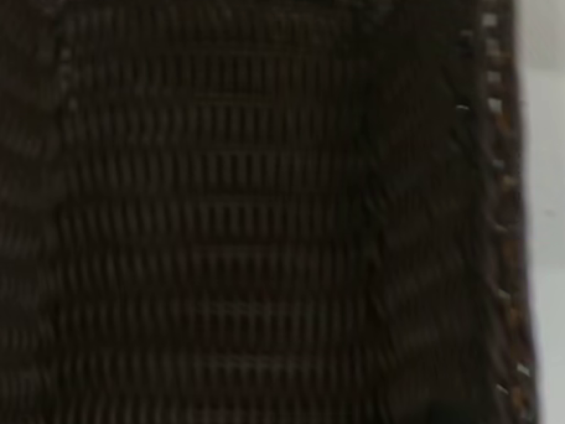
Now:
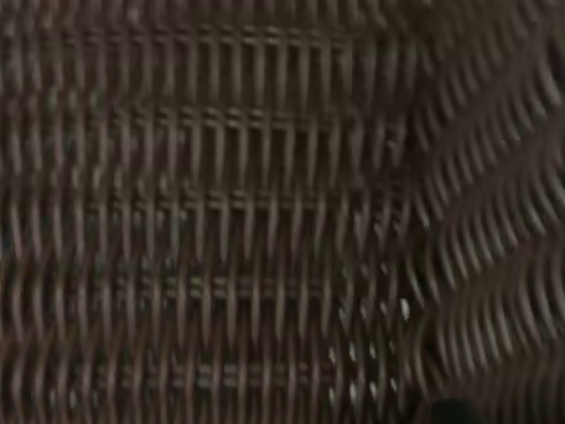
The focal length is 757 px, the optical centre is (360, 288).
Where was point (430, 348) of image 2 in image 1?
[379, 245]
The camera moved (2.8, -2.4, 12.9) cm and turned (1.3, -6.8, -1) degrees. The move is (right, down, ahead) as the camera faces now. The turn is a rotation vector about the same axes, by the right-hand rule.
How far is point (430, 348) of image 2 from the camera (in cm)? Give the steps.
Same point in image 1: (379, 245)
Lens distortion: small
With the camera's turn undone = (379, 245) rotated by (-1.3, 6.8, 1) degrees = (470, 263)
Disparity in y = 263 - 348 = -85 px
Pixels from centre = 263 - 288 = -25 px
Depth = (focal length × move down - pixels from centre × move ahead) / disparity = (757 × (-2.4) - (-25) × 12.9) / (-85) = (-1816.8 - (-322.5)) / (-85) = -1494.3 / (-85) = 17.6 cm
